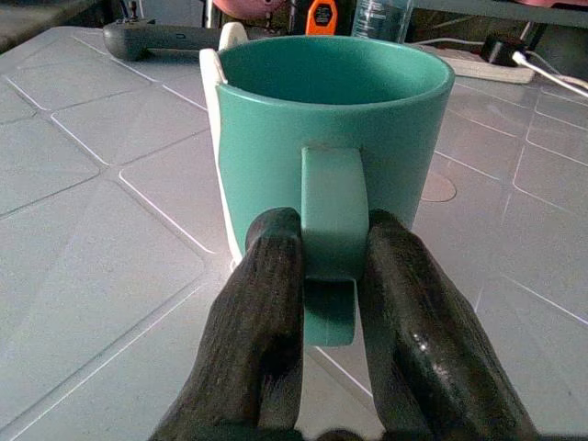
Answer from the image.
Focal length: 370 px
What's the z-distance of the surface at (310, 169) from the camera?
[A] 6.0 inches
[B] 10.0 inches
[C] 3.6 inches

[C] 3.6 inches

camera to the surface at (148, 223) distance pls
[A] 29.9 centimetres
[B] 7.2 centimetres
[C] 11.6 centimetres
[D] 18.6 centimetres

[D] 18.6 centimetres

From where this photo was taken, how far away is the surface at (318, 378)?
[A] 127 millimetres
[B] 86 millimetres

[A] 127 millimetres

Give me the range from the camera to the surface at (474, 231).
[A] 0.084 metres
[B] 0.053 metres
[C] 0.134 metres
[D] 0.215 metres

[D] 0.215 metres

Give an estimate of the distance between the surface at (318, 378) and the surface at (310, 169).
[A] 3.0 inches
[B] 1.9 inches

[A] 3.0 inches

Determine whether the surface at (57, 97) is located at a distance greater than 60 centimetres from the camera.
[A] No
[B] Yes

[A] No

